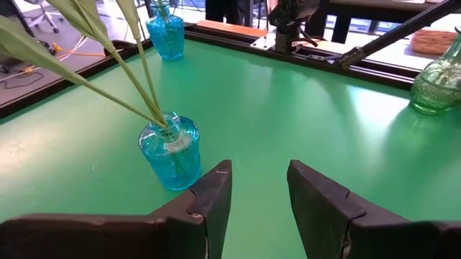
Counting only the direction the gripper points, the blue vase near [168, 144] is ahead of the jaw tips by 6 inches.
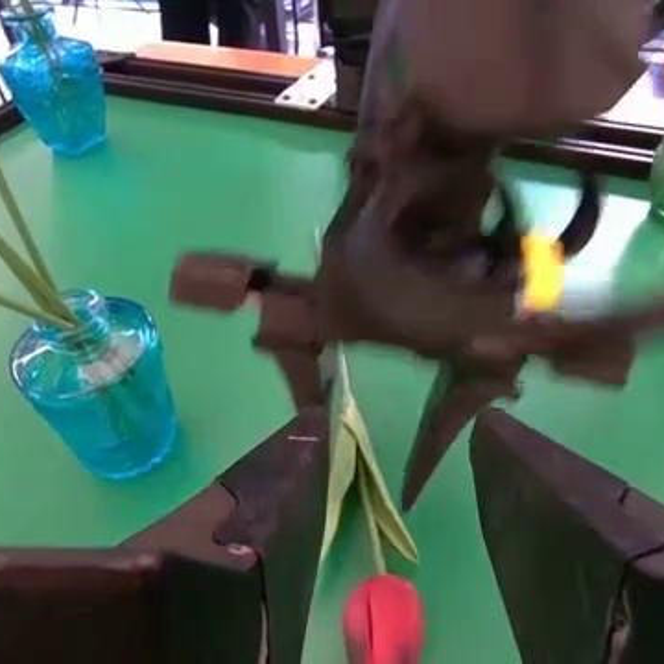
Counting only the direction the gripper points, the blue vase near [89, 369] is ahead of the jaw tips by 6 inches.
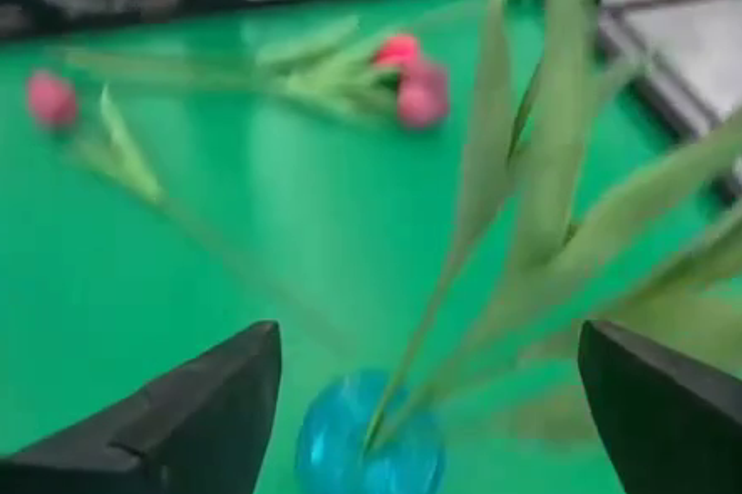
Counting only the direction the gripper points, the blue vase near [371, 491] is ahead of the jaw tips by 4 inches.
